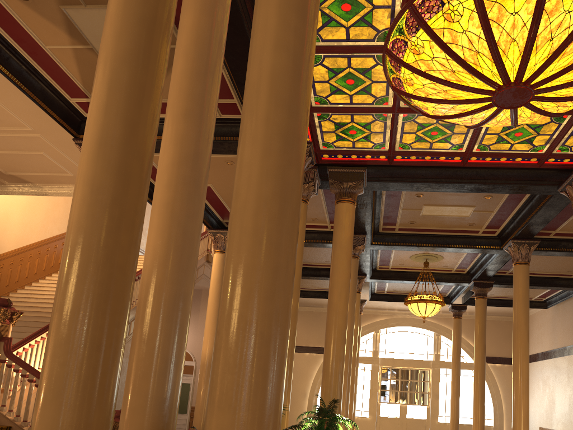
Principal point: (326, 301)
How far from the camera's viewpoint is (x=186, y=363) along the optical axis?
18.3 metres

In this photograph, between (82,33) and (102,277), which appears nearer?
(102,277)

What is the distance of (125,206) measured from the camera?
7.93 ft

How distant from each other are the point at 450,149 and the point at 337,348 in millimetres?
3699

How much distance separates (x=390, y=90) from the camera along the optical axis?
649 centimetres

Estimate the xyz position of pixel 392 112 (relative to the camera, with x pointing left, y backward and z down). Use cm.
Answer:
(-92, -690, -269)

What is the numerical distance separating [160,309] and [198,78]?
1.65m

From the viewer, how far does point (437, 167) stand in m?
8.47

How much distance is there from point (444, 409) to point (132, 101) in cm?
2241

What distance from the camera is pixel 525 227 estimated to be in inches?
410

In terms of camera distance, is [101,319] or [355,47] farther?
[355,47]

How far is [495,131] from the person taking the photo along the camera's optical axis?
7.32m

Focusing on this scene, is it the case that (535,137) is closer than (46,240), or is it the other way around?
(535,137)

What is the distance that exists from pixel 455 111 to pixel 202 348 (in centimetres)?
785

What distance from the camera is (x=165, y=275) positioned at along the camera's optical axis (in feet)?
10.3

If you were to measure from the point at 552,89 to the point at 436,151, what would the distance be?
8.98 feet

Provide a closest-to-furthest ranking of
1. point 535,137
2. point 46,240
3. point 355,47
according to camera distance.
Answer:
point 355,47 < point 535,137 < point 46,240

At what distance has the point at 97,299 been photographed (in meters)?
2.29

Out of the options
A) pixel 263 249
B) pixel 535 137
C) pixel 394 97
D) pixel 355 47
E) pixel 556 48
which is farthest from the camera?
pixel 535 137

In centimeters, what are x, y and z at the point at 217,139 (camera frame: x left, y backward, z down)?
(170, -758, -253)

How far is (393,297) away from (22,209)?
1292 centimetres

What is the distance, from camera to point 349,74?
623 cm

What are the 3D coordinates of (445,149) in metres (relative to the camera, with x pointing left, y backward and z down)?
(-1.94, -7.95, -2.48)
